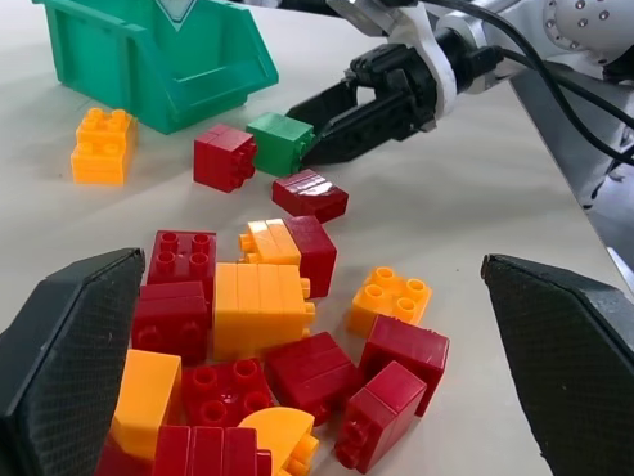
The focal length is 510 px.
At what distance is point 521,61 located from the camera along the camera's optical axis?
1.159 ft

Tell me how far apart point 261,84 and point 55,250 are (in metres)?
0.256

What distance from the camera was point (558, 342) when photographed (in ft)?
0.261

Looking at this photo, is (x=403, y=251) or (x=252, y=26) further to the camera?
(x=252, y=26)

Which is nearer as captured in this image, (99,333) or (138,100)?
(99,333)

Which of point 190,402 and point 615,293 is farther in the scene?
point 190,402

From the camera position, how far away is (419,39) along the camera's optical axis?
1.100 feet

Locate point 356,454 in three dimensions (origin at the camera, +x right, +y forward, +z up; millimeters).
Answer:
(15, 191, -81)

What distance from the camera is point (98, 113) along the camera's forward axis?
13.72 inches

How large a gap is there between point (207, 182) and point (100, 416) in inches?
11.03

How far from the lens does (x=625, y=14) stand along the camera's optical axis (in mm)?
337

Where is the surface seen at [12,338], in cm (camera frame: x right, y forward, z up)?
(-3.9, 6.2, -1.3)

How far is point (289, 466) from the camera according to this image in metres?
0.169

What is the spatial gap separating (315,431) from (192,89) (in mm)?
291

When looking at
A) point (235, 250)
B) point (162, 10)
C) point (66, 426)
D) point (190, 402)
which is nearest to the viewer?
point (66, 426)

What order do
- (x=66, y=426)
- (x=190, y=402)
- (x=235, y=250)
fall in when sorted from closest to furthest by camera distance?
(x=66, y=426) → (x=190, y=402) → (x=235, y=250)

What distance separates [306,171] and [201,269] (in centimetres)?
13.0

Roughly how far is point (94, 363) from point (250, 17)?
17.86 inches

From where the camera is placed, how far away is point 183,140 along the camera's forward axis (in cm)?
39.4

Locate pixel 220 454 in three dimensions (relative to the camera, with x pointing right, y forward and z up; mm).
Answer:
(-27, 141, -61)

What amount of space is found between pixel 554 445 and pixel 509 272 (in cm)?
3.0

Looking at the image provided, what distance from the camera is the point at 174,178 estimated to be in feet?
1.150

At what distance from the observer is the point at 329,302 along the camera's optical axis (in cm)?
27.7
